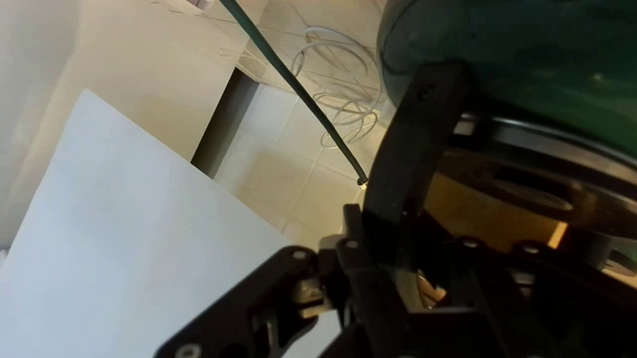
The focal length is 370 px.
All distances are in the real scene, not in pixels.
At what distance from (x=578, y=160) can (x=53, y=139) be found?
26.78 inches

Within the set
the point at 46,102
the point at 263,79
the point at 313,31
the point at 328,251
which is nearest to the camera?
the point at 328,251

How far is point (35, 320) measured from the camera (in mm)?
402

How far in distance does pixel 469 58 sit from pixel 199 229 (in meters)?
0.230

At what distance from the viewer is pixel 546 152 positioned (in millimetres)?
147

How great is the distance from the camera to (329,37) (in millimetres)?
390

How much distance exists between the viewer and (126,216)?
1.150 feet

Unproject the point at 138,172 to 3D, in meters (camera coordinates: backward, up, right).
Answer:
(-0.357, 0.009, -0.179)

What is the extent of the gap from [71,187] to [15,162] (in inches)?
9.18

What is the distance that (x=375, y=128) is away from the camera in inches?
23.22

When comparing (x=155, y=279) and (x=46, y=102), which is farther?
(x=46, y=102)

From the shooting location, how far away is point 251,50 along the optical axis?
23.09 inches

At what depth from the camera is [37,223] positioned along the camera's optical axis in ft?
1.450

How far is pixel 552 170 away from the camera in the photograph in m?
0.149

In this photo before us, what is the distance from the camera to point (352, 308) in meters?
0.101

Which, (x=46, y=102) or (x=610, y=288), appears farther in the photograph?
(x=46, y=102)

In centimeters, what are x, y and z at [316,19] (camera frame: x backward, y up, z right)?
(-36.6, 16.3, -0.4)

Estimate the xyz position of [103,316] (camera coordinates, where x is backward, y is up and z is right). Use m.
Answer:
(-0.337, -0.125, -0.200)

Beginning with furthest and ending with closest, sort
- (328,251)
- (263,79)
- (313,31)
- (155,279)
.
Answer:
(263,79), (313,31), (155,279), (328,251)

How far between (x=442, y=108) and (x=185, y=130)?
0.703 metres

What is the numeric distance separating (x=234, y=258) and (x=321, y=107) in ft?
1.359

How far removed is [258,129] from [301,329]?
702 mm

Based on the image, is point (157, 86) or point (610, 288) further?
point (157, 86)
